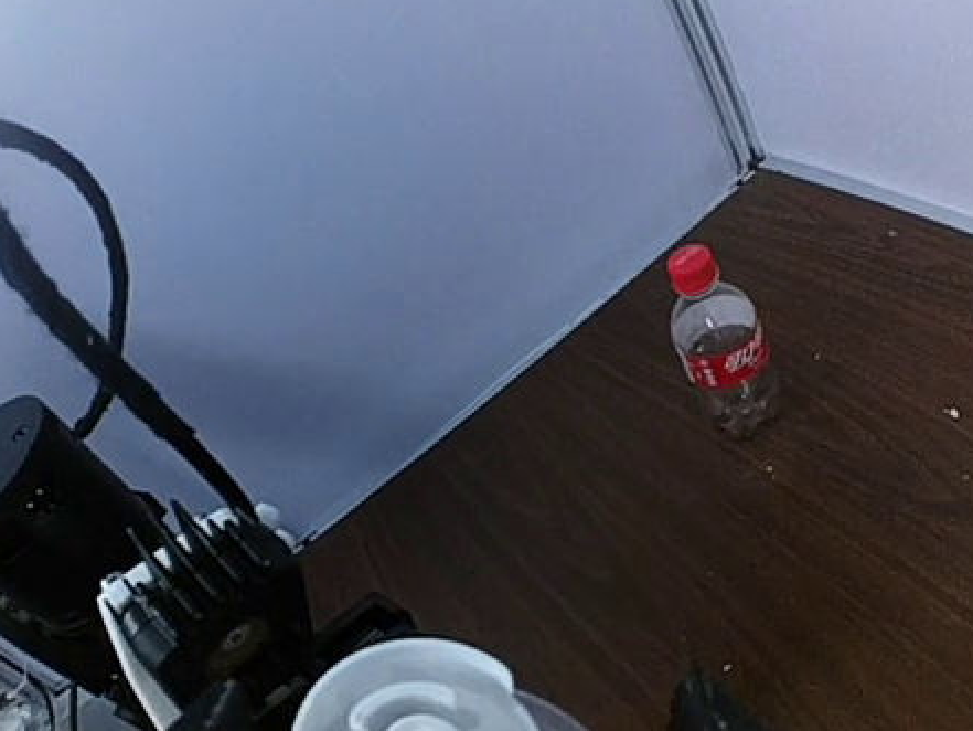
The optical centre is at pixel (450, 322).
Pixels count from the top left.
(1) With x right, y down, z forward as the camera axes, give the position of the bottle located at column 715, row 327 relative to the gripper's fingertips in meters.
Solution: [0.173, -0.051, 0.379]
